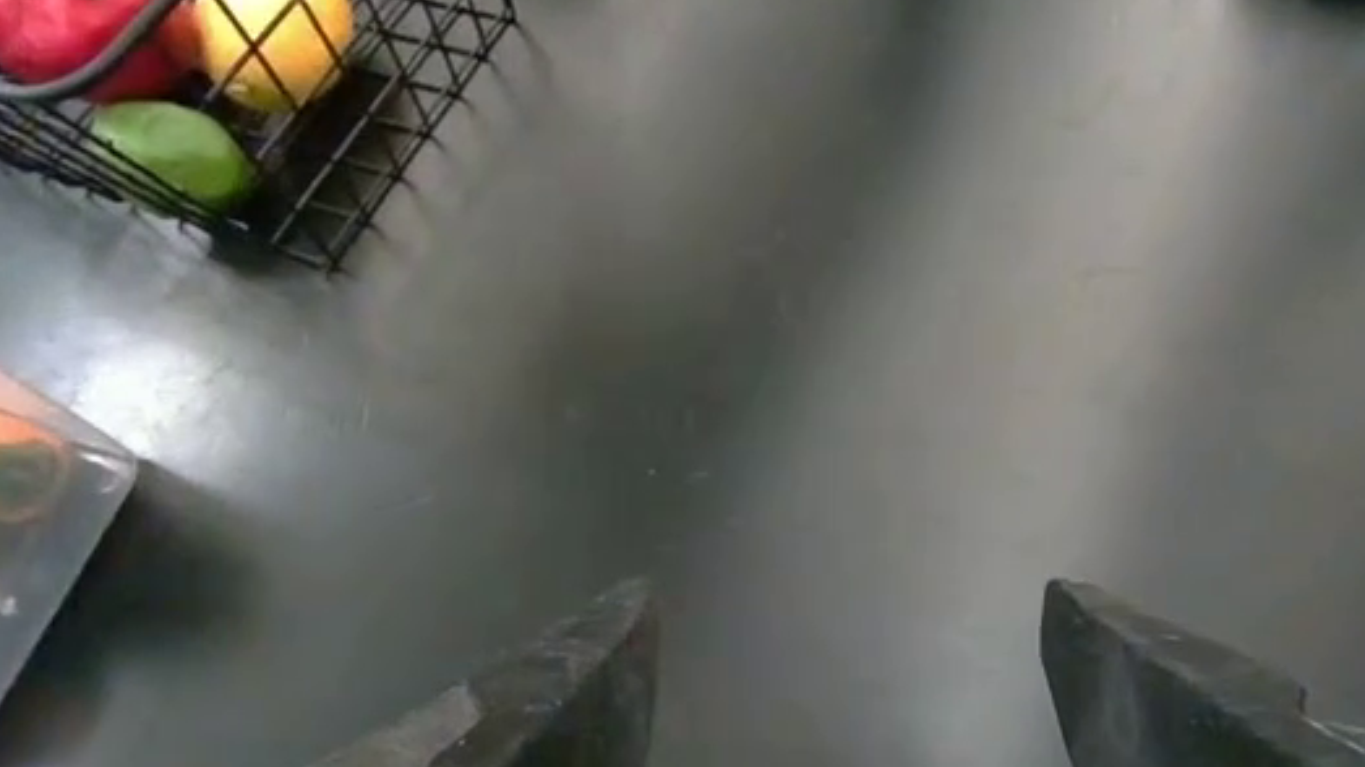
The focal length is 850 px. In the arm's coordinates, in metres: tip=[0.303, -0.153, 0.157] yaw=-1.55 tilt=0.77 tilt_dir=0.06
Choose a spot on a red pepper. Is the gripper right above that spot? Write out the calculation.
Red pepper: pixel (48, 37)
Where the gripper would land: (836, 747)
Offset right in the image ≈ -0.278 m
Offset up in the image ≈ 0.240 m
Image right, in the arm's axes = (cos(yaw), sin(yaw)) = (cos(-1.55), sin(-1.55)) = (0.021, -1.000)
Image up, in the arm's axes = (-sin(yaw), cos(yaw)) = (1.000, 0.021)
Move = offset right · image right + offset up · image up = -0.278 · (0.021, -1.000) + 0.240 · (1.000, 0.021) = (0.234, 0.283) m
Target = tip + move = (0.303, -0.153) + (0.234, 0.283) = (0.537, 0.130) m
Distance to move = √(0.234² + 0.283²) = 0.367 m
Lined up (within 0.02 m)? 0.367 ≥ 0.02, so no
